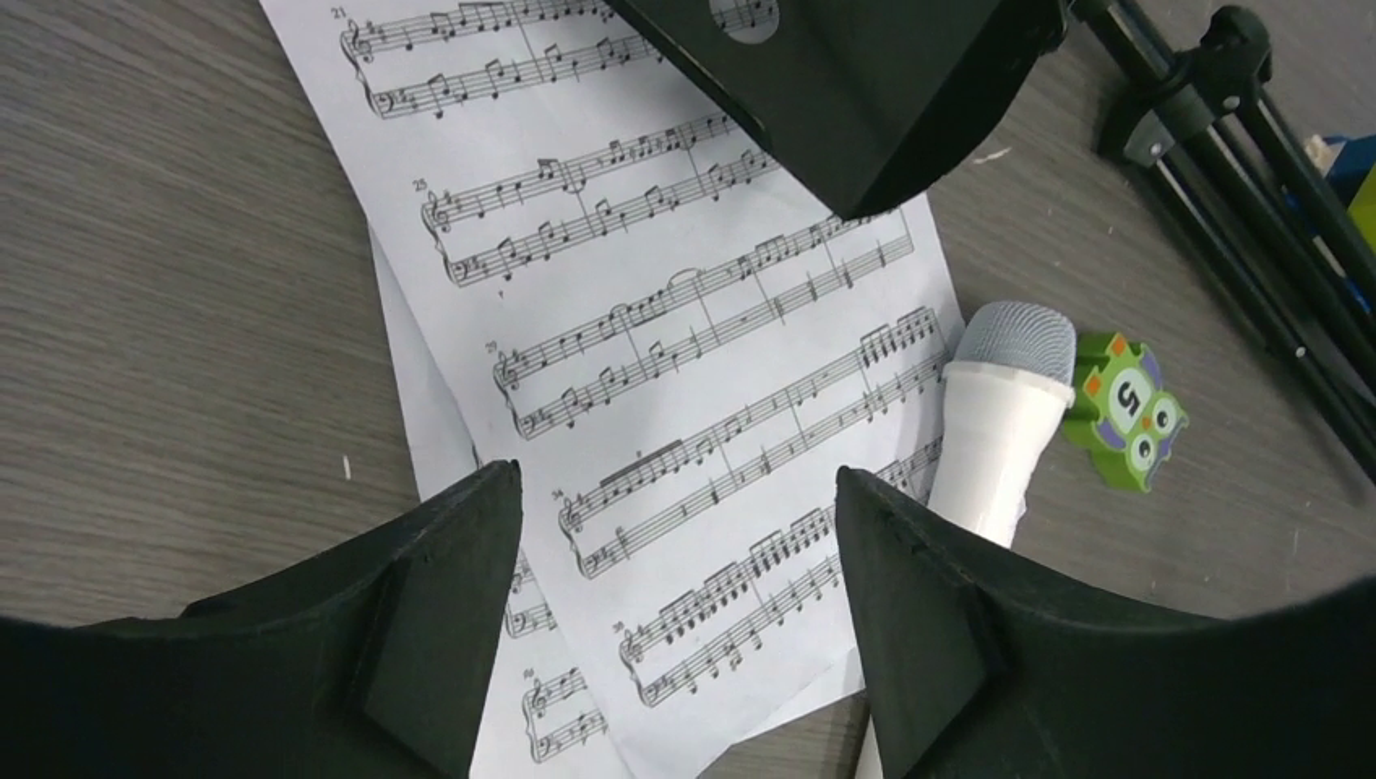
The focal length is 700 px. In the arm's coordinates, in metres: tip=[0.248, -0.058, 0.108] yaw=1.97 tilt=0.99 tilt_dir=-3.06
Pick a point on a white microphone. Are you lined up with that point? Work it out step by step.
White microphone: pixel (1010, 393)
Where the gripper would land if lowered vertically: (563, 458)
Offset right in the picture ≈ 0.155 m
Offset up in the picture ≈ 0.022 m
Picture right, in the arm's axes = (cos(yaw), sin(yaw)) = (cos(1.97), sin(1.97)) = (-0.389, 0.921)
Picture up, in the arm's axes = (-sin(yaw), cos(yaw)) = (-0.921, -0.389)
Move = offset right × picture right + offset up × picture up = 0.155 × (-0.389, 0.921) + 0.022 × (-0.921, -0.389) = (-0.081, 0.134) m
New position = tip + move = (0.248, -0.058) + (-0.081, 0.134) = (0.167, 0.076) m
Distance to move = √((-0.081)² + 0.134²) = 0.157 m
Lined up (within 0.02 m)? 0.157 ≥ 0.02, so no
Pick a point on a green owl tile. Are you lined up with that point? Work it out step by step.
Green owl tile: pixel (1125, 417)
Where the gripper would land if lowered vertically: (563, 458)
Offset right in the picture ≈ 0.257 m
Offset up in the picture ≈ 0.013 m
Picture right, in the arm's axes = (cos(yaw), sin(yaw)) = (cos(1.97), sin(1.97)) = (-0.389, 0.921)
Picture up, in the arm's axes = (-sin(yaw), cos(yaw)) = (-0.921, -0.389)
Move = offset right × picture right + offset up × picture up = 0.257 × (-0.389, 0.921) + 0.013 × (-0.921, -0.389) = (-0.112, 0.232) m
New position = tip + move = (0.248, -0.058) + (-0.112, 0.232) = (0.136, 0.174) m
Distance to move = √((-0.112)² + 0.232²) = 0.258 m
Lined up (within 0.02 m)? 0.258 ≥ 0.02, so no
